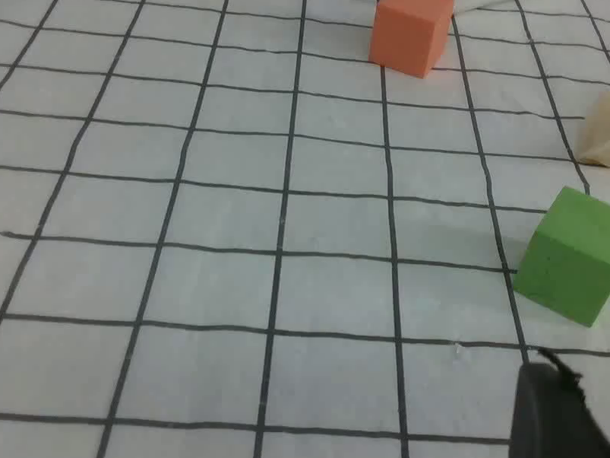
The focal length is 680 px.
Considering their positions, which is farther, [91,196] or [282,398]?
[91,196]

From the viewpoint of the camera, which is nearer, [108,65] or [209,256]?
[209,256]

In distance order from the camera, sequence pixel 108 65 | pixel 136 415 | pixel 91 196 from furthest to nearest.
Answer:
pixel 108 65 > pixel 91 196 > pixel 136 415

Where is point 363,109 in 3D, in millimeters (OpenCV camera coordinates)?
(32, -64, 368)

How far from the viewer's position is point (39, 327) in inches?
10.14

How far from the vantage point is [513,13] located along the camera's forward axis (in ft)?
1.49

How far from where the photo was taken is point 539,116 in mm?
376

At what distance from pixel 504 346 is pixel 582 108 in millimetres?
185

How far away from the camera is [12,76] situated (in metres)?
0.36

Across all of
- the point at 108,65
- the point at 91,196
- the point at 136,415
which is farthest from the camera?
the point at 108,65

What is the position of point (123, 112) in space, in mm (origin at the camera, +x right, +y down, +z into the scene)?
(-90, -57, 349)

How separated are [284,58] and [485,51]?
0.413 ft

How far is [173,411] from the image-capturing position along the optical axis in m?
0.24

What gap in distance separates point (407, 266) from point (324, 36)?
18.5 centimetres

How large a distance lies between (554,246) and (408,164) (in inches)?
3.96

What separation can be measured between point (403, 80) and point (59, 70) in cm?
18.5

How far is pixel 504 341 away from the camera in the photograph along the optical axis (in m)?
0.27

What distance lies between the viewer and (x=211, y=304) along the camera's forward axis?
269mm

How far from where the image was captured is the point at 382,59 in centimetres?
39.1

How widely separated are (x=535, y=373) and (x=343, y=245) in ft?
0.63

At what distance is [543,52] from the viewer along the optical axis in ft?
1.40

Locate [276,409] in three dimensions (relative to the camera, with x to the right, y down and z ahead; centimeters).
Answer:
(-1.0, 6.3, 23.9)

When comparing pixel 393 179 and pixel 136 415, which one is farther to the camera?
pixel 393 179
